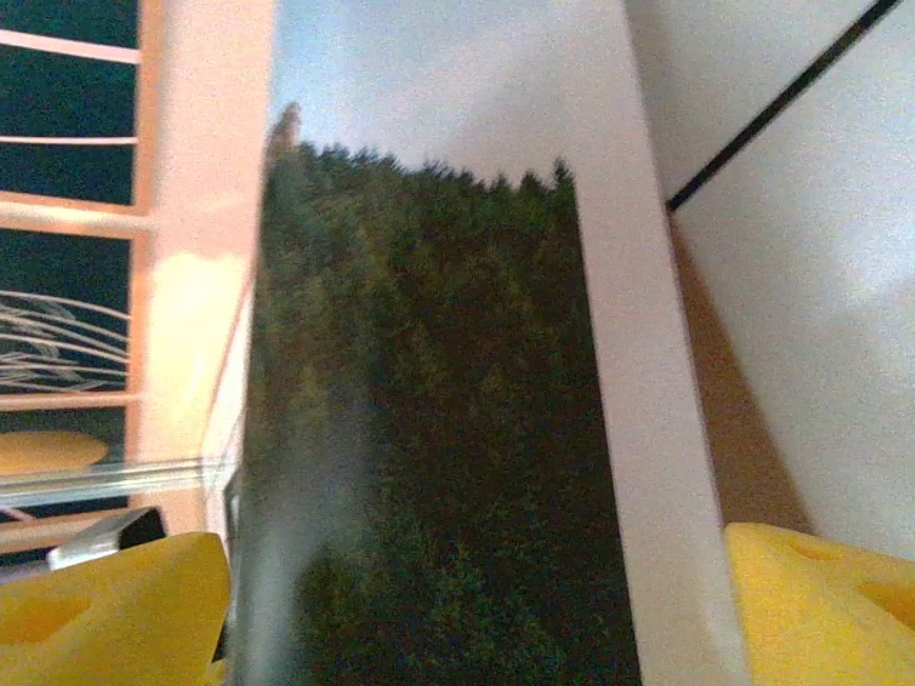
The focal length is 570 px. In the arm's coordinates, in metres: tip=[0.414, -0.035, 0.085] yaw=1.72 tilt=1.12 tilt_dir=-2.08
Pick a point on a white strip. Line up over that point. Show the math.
White strip: at (129, 56)
Spot straight below the gripper: (733, 511)
Gap right in the picture ≈ -0.325 m
Gap up in the picture ≈ 0.265 m
Picture right, in the arm's axes = (cos(yaw), sin(yaw)) = (cos(1.72), sin(1.72)) = (-0.149, 0.989)
Picture up, in the arm's axes = (-sin(yaw), cos(yaw)) = (-0.989, -0.149)
Move = gap right × picture right + gap up × picture up = -0.325 × (-0.149, 0.989) + 0.265 × (-0.989, -0.149) = (-0.214, -0.361) m
Goal = tip + move = (0.414, -0.035) + (-0.214, -0.361) = (0.200, -0.396) m
Distance to move = √((-0.214)² + (-0.361)²) = 0.420 m
Lined up before moving (within 0.02 m)? 0.420 ≥ 0.02, so no
